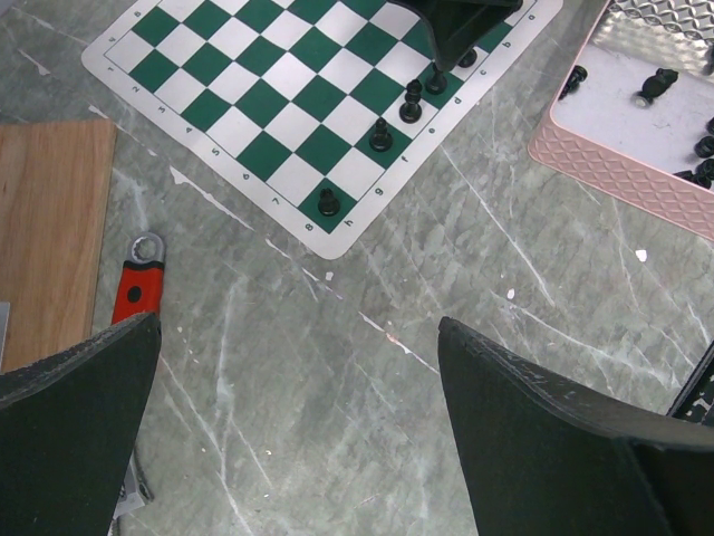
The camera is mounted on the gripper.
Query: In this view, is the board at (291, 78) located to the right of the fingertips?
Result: No.
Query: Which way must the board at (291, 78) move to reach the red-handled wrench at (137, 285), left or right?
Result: left
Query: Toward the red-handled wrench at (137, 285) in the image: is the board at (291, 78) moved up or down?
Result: down
